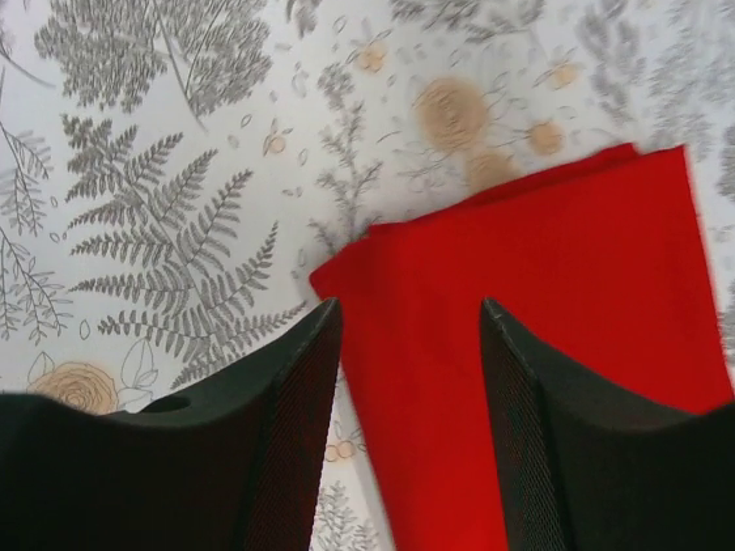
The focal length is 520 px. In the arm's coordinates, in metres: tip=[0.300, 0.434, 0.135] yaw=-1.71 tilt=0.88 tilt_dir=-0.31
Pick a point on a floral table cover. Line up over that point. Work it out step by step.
Floral table cover: pixel (228, 96)
Spot straight below the gripper: (370, 279)
Gap right in the image ~ -0.069 m
Gap up in the image ~ 0.090 m
Image right, in the arm's axes = (cos(yaw), sin(yaw)) = (cos(-1.71), sin(-1.71)) = (-0.139, -0.990)
Image up, in the arm's axes = (-sin(yaw), cos(yaw)) = (0.990, -0.139)
Move = gap right * image right + gap up * image up = -0.069 * (-0.139, -0.990) + 0.090 * (0.990, -0.139) = (0.099, 0.056) m
Target = tip + move = (0.300, 0.434) + (0.099, 0.056) = (0.399, 0.490) m
Length of the move = sqrt(0.099**2 + 0.056**2) = 0.114 m
Lined up to begin with (within 0.02 m)? 0.114 >= 0.02, so no
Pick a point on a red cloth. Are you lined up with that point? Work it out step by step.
Red cloth: pixel (589, 249)
Spot straight below the gripper: (370, 279)
Gap right in the image ~ 0.121 m
Gap up in the image ~ 0.014 m
Image right, in the arm's axes = (cos(yaw), sin(yaw)) = (cos(-1.71), sin(-1.71)) = (-0.139, -0.990)
Image up, in the arm's axes = (-sin(yaw), cos(yaw)) = (0.990, -0.139)
Move = gap right * image right + gap up * image up = 0.121 * (-0.139, -0.990) + 0.014 * (0.990, -0.139) = (-0.003, -0.122) m
Target = tip + move = (0.300, 0.434) + (-0.003, -0.122) = (0.297, 0.312) m
Length of the move = sqrt((-0.003)**2 + (-0.122)**2) = 0.122 m
Lined up (within 0.02 m)? 0.122 >= 0.02, so no
